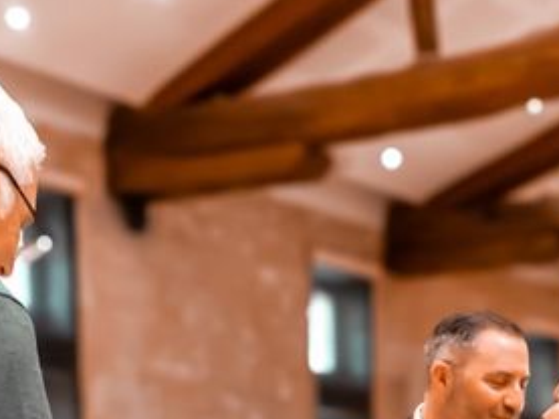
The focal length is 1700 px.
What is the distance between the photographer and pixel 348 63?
9.41 meters

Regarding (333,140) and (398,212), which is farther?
(398,212)

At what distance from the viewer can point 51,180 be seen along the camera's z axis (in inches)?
349

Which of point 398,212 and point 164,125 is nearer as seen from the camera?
point 164,125

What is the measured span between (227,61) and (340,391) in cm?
286

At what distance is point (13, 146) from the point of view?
71.5 inches

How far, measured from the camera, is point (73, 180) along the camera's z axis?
9.05 meters

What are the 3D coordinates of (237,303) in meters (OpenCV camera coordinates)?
(-0.25, 0.56, 10.08)

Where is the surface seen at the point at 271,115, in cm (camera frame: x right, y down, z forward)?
(-4, -47, 856)

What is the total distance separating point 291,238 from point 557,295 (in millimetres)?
3625

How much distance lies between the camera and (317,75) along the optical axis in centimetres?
943

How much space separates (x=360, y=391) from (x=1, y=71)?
3762mm

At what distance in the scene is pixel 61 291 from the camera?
9004 mm

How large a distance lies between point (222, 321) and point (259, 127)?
1719mm

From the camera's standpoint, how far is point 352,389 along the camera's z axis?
36.4ft

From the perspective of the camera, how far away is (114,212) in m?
9.27

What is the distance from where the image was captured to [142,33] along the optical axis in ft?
28.4

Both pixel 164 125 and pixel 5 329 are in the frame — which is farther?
pixel 164 125

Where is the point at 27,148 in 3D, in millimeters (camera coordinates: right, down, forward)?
(-272, -66, 1839)

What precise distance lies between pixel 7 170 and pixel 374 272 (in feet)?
31.6

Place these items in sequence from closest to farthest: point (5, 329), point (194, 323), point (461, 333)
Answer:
point (5, 329)
point (461, 333)
point (194, 323)

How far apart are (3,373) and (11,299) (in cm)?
9

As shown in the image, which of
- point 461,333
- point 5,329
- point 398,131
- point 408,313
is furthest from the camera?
point 408,313
